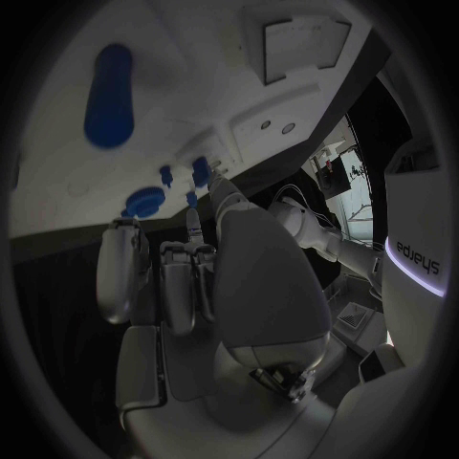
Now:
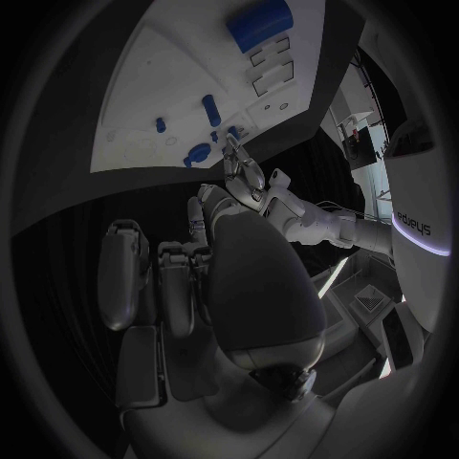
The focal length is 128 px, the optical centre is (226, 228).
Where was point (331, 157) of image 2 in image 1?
[306, 190]
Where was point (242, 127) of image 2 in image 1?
[218, 160]
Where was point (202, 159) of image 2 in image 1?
[150, 212]
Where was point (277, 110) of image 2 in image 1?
[277, 134]
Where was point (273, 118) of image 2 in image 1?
[268, 147]
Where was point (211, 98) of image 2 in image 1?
[129, 52]
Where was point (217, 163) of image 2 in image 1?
[181, 211]
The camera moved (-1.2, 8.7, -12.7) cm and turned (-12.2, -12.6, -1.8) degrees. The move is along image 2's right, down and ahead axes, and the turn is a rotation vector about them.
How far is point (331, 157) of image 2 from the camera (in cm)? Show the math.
Same point in image 1: (306, 190)
Lens distortion: too large to triangulate
Depth by eye ~ 103.9 cm
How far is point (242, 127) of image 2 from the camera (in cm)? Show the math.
Same point in image 1: (218, 160)
Lens distortion: too large to triangulate
Depth by eye ~ 27.2 cm
